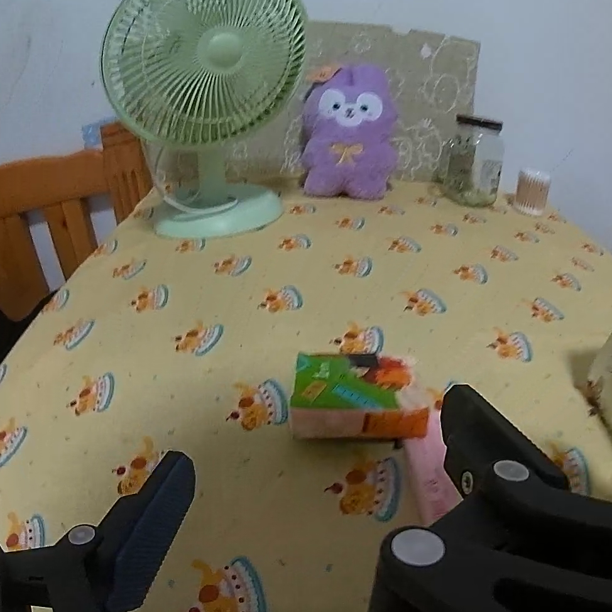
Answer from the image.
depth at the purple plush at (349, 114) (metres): 0.473
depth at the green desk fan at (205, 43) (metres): 0.252
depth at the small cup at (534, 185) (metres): 0.509
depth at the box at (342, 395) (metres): 0.194
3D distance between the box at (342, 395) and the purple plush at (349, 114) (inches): 17.8
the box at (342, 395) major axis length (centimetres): 7.0
